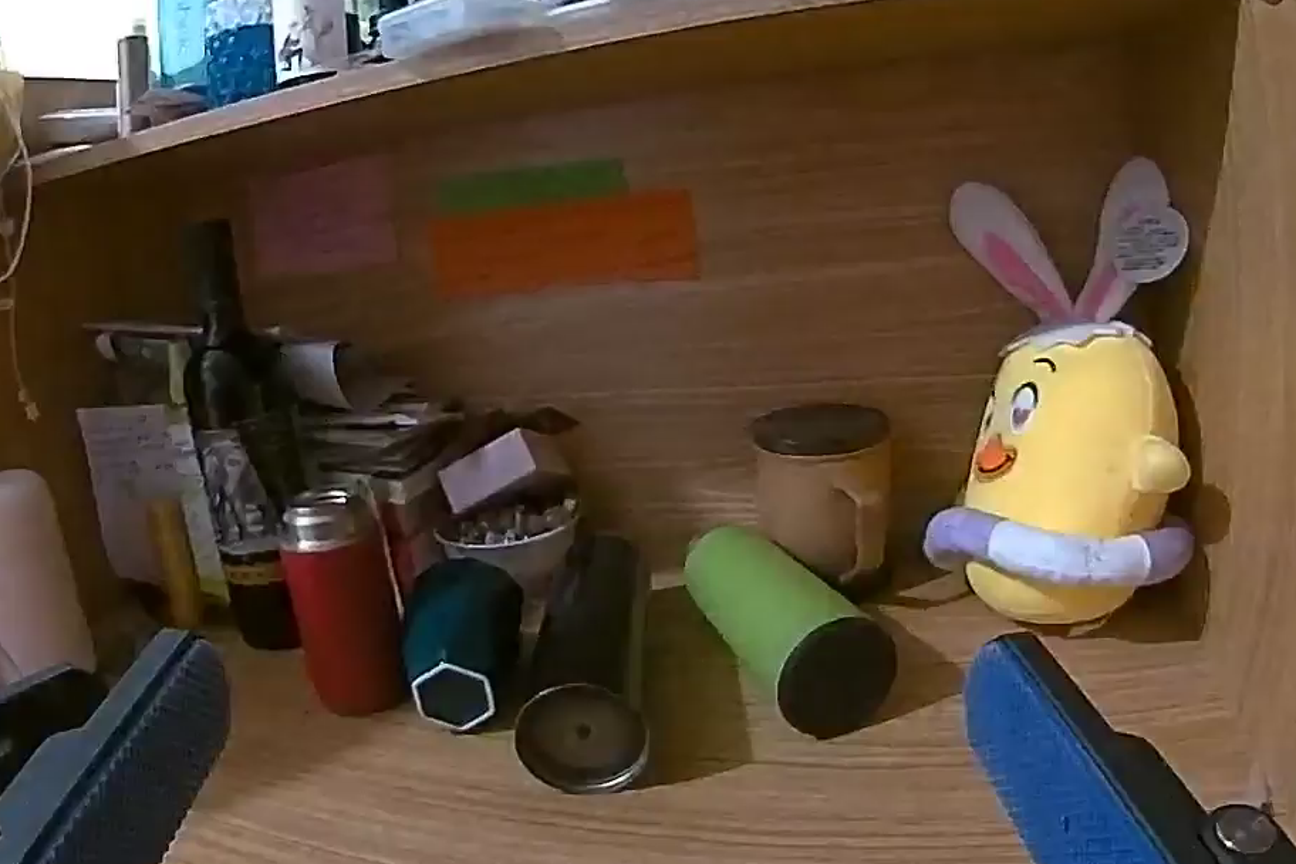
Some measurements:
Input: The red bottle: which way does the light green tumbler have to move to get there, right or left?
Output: Left
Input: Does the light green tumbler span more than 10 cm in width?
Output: No
